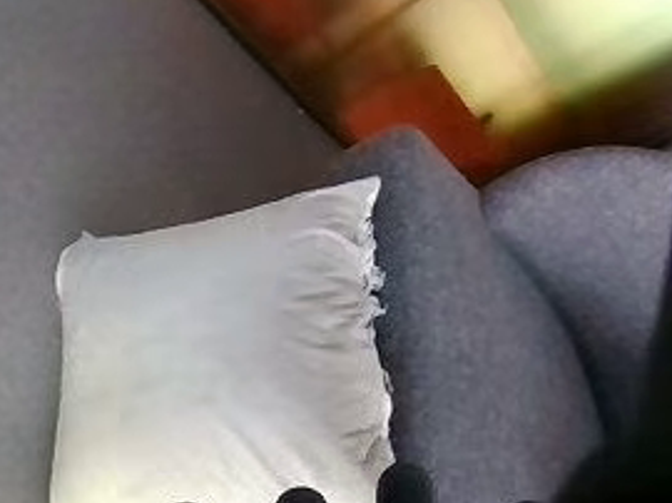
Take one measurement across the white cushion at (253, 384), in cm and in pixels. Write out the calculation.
Physical size ≈ 36.5 cm
Edges: (62, 395), (383, 377)
Size in pixels = √((383 - 62)² + (395 - 377)²) = 322 px
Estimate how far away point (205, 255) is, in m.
0.858
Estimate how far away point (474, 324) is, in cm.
94.3
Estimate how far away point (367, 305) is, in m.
0.841
